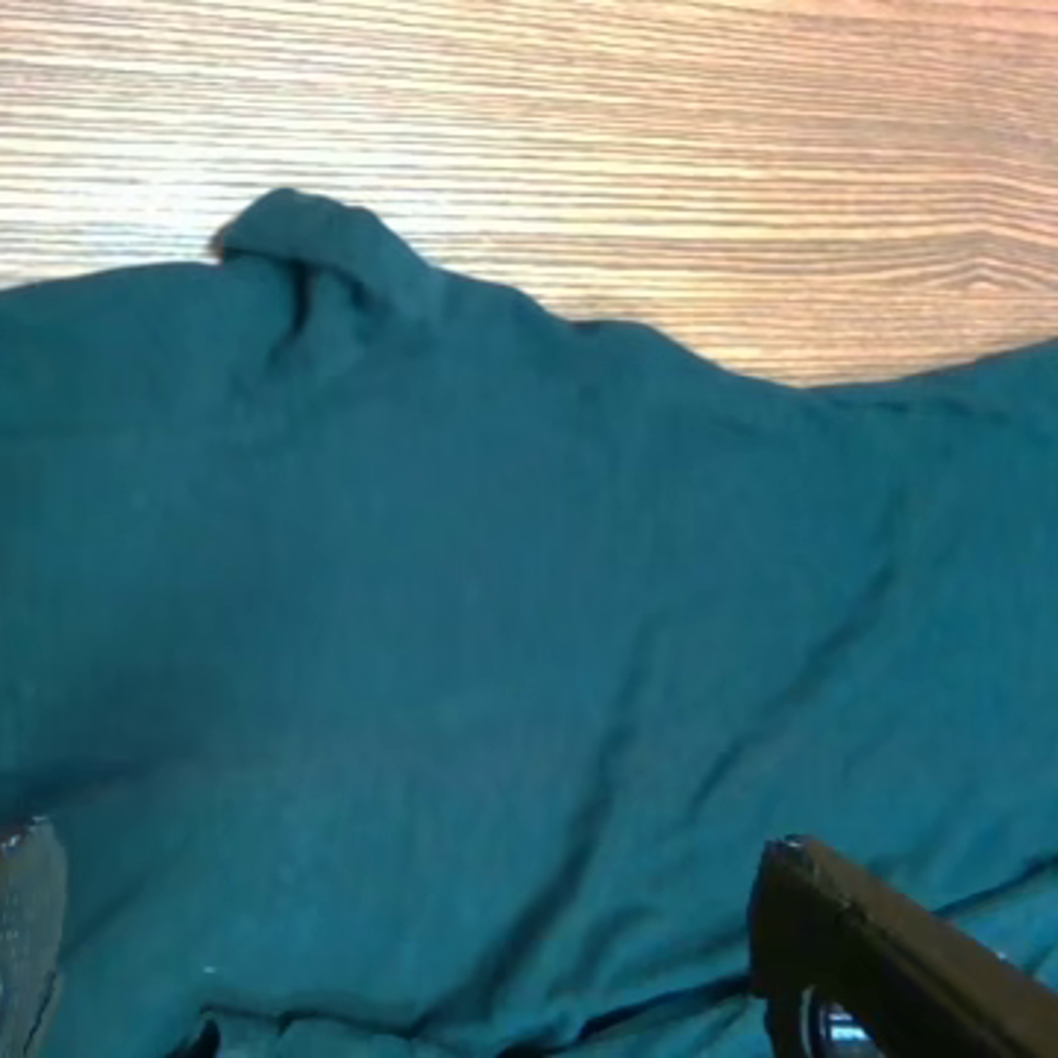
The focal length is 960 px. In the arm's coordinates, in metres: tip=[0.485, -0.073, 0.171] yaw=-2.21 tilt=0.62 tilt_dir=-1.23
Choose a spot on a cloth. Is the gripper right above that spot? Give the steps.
Cloth: at (283, 562)
Spot straight below the gripper: (171, 681)
Offset right in the image ≈ 0.031 m
Offset up in the image ≈ 0.033 m
Image right, in the arm's axes = (cos(yaw), sin(yaw)) = (cos(-2.21), sin(-2.21)) = (-0.597, -0.803)
Image up, in the arm's axes = (-sin(yaw), cos(yaw)) = (0.803, -0.597)
Move = offset right × image right + offset up × image up = 0.031 × (-0.597, -0.803) + 0.033 × (0.803, -0.597) = (0.008, -0.045) m
Target = tip + move = (0.485, -0.073) + (0.008, -0.045) = (0.493, -0.118) m
Distance to move = √(0.008² + (-0.045)²) = 0.046 m
Lined up (within 0.02 m)? 0.046 ≥ 0.02, so no
